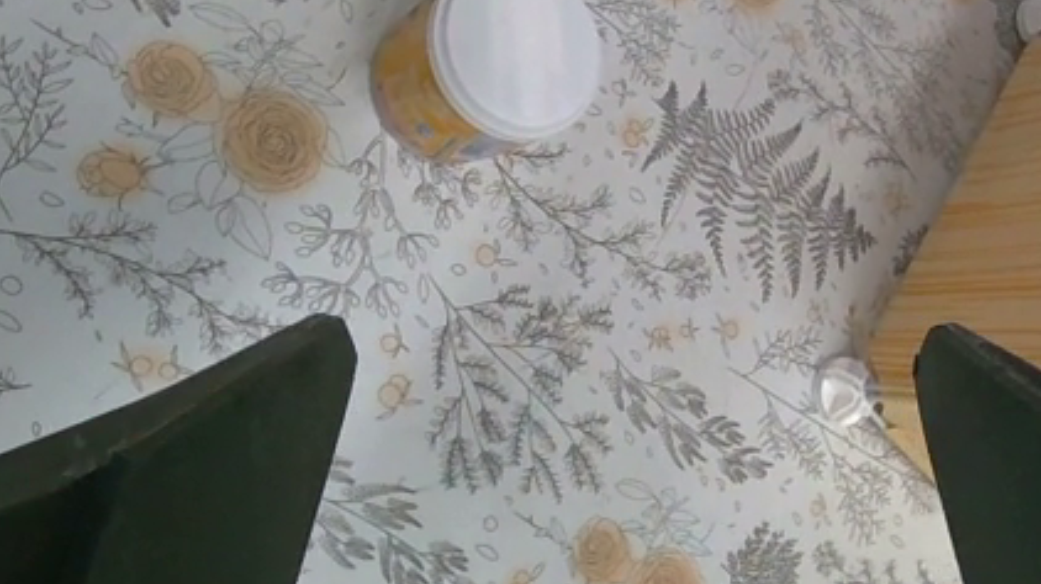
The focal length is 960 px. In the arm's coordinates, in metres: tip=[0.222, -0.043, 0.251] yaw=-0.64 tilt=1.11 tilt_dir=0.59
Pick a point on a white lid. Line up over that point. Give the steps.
White lid: pixel (511, 38)
Going straight down, the gripper lands at: (255, 348)
Error right in the image ≈ 0.062 m
Error up in the image ≈ 0.109 m
Image right, in the arm's axes = (cos(yaw), sin(yaw)) = (cos(-0.64), sin(-0.64)) = (0.802, -0.597)
Image up, in the arm's axes = (-sin(yaw), cos(yaw)) = (0.597, 0.802)
Move = error right * image right + error up * image up = 0.062 * (0.802, -0.597) + 0.109 * (0.597, 0.802) = (0.115, 0.050) m
New position = tip + move = (0.222, -0.043) + (0.115, 0.050) = (0.337, 0.007) m
Distance to move = sqrt(0.115^2 + 0.050^2) = 0.125 m
Already lined up (within 0.02 m)? 0.125 >= 0.02, so no
